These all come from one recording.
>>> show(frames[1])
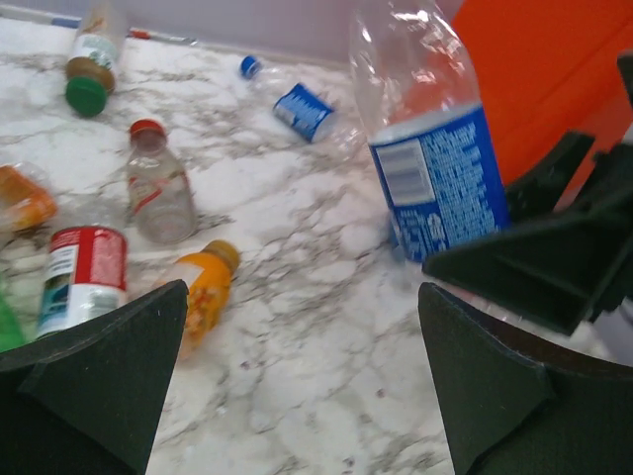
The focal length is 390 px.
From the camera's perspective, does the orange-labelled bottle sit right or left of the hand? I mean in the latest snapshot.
left
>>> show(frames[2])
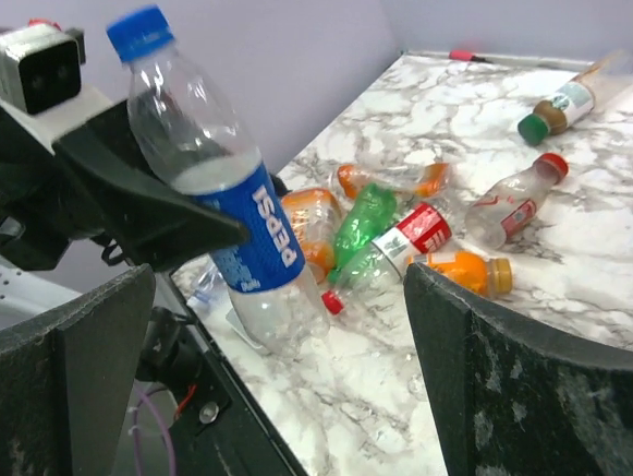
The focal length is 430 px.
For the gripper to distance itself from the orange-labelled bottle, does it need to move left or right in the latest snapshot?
left
